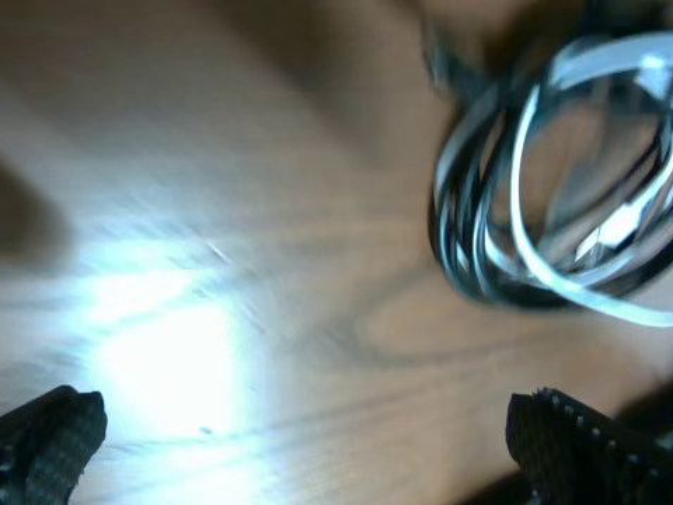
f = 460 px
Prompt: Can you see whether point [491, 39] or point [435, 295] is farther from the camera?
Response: point [435, 295]

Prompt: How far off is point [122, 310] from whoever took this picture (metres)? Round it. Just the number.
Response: 0.12

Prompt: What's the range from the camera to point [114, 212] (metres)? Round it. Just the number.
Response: 0.11

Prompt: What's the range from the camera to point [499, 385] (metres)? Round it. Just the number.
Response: 0.26

